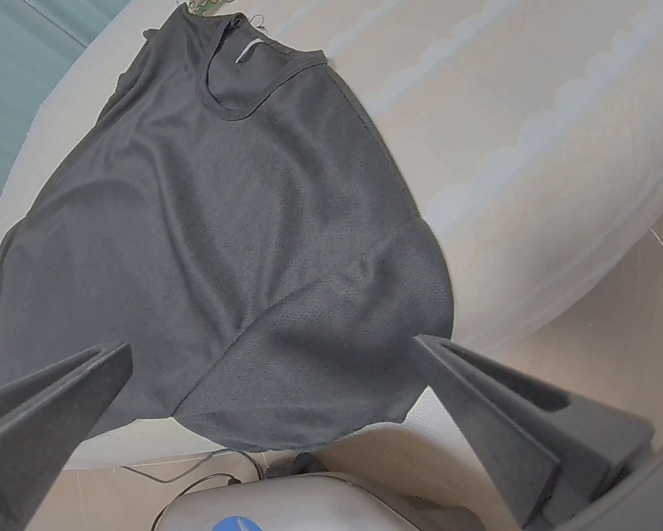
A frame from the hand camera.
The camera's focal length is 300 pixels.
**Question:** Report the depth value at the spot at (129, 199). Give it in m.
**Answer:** 0.233 meters.

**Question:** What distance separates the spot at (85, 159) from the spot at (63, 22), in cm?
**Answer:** They're about 150.9 centimeters apart.

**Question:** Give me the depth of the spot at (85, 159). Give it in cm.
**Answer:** The spot at (85, 159) sits about 30.3 centimeters away.

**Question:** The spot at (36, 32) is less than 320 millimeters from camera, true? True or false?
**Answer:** False.

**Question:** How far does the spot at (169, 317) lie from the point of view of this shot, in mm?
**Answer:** Roughly 181 millimeters.

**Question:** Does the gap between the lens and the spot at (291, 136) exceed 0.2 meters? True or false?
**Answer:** False.

